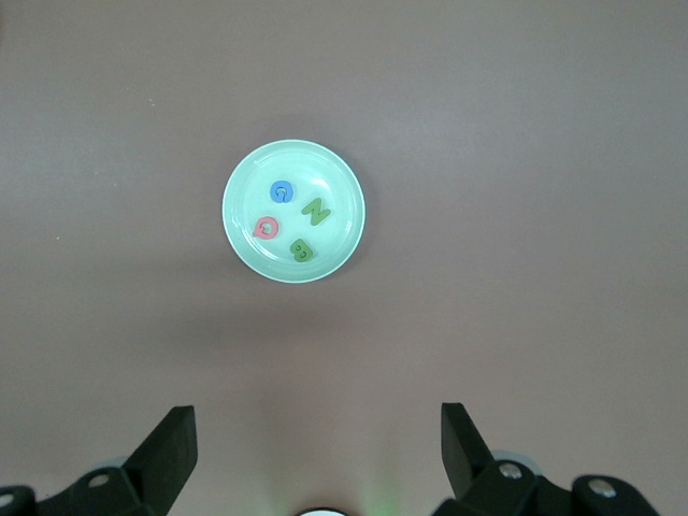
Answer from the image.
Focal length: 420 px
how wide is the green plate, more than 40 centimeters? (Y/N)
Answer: N
